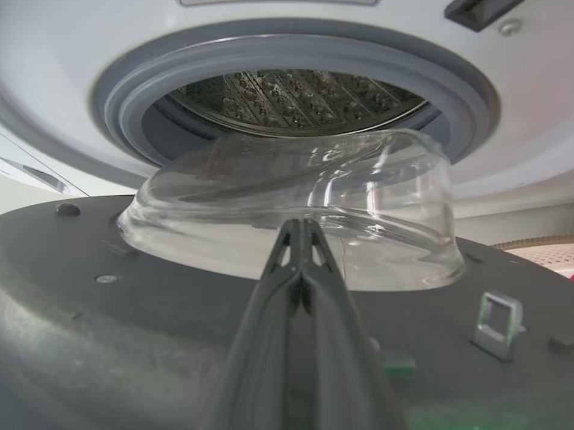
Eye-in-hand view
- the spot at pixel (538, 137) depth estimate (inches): 9.0
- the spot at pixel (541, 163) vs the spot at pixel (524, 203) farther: spot at pixel (524, 203)
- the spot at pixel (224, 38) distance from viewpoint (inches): 5.9
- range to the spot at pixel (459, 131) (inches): 9.4
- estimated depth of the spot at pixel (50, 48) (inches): 5.9
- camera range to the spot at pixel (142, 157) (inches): 12.0
